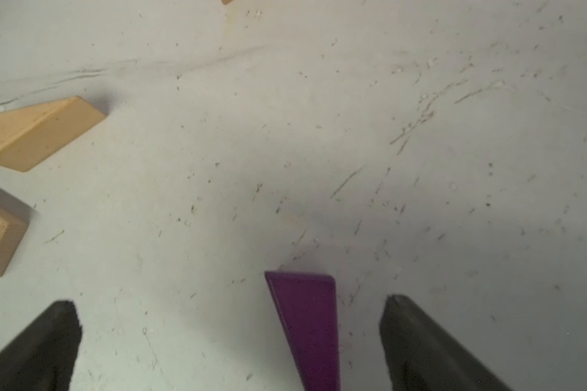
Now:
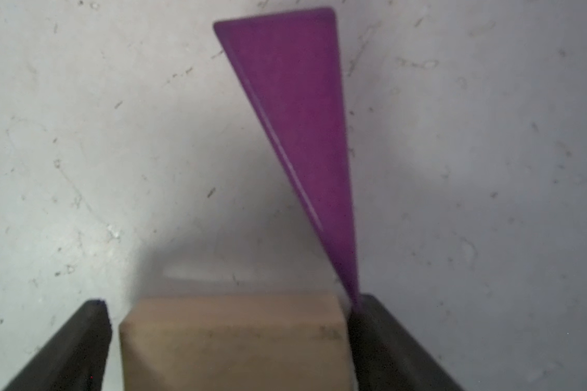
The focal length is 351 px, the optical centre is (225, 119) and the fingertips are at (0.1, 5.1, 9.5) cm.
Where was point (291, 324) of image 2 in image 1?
out of view
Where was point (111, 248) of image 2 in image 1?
out of view
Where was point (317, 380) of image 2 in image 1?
out of view
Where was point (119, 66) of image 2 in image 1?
[197, 268]
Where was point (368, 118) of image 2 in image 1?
[362, 340]
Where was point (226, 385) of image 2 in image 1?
out of view
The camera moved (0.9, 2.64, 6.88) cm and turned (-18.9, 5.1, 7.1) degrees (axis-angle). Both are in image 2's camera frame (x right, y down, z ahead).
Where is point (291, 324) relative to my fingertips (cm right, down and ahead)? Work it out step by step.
Match in image 1: out of view, so can't triangulate
Depth ≈ 8.2 cm
Right of the camera ≈ 1.6 cm
Down from the camera ≈ 4.5 cm
Offset = (right, down, depth) - fingertips = (1.6, 4.5, 8.2) - (0.1, 5.1, 9.5) = (1.5, -0.6, -1.3) cm
If I closed now, would that point be between the fingertips? maybe
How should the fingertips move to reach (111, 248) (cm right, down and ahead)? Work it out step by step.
Match in image 1: out of view, so can't triangulate
Depth ≈ 11.0 cm
Right of the camera ≈ -3.6 cm
Down from the camera ≈ 3.8 cm
Offset = (right, down, depth) - fingertips = (-3.6, 3.8, 11.0) - (0.1, 5.1, 9.5) = (-3.7, -1.3, 1.5) cm
If I closed now, would that point be between the fingertips? no
